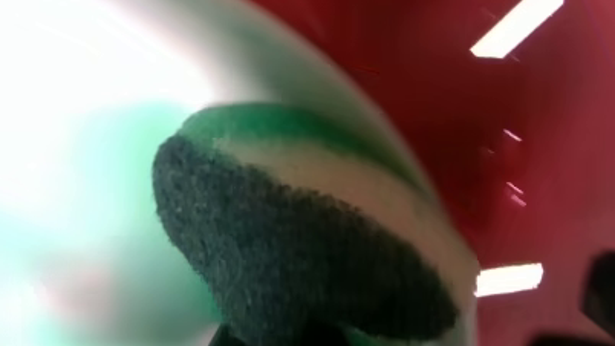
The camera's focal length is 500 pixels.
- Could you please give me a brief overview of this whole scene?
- This is a blurry close-up of an object with a rough dark grey layer, a pale beige band and a green edge, set against a pale, rounded surface. A glossy deep red area with bright white reflections fills the right side, and the left side is washed out in white and pale green.
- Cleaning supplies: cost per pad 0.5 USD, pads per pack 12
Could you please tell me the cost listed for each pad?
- 0.5 USD
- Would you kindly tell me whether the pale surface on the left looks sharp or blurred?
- Blurred
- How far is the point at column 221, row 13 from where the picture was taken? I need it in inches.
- approx. 3.0 inches
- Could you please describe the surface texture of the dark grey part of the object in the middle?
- It looks rough and grainy, with fine speckles.
